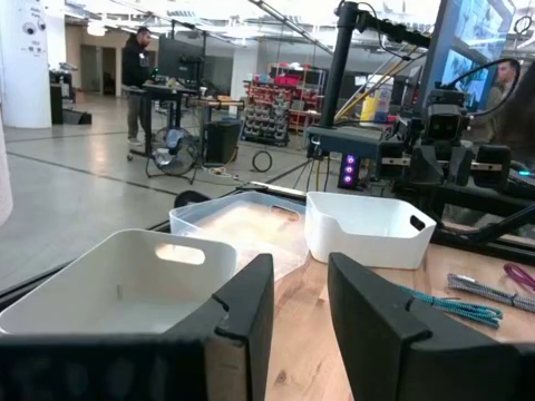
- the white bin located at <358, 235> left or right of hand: Right.
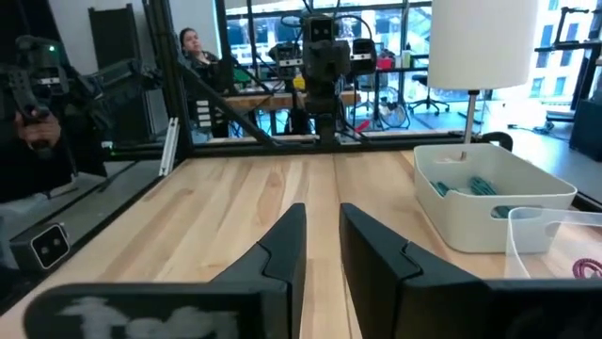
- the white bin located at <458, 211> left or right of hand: Right.
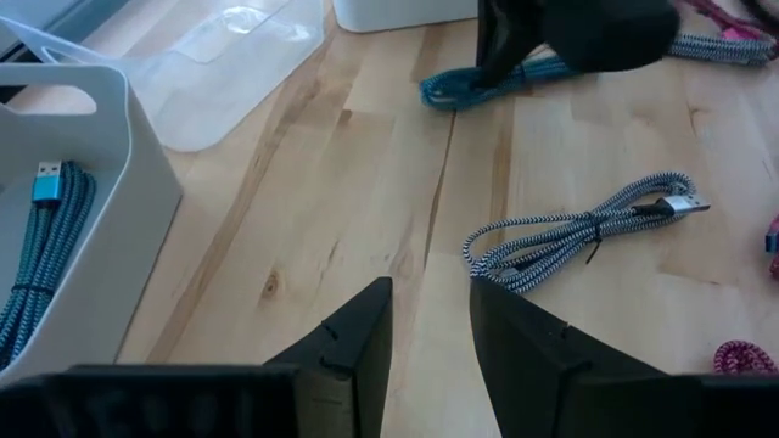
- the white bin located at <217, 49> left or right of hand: Left.
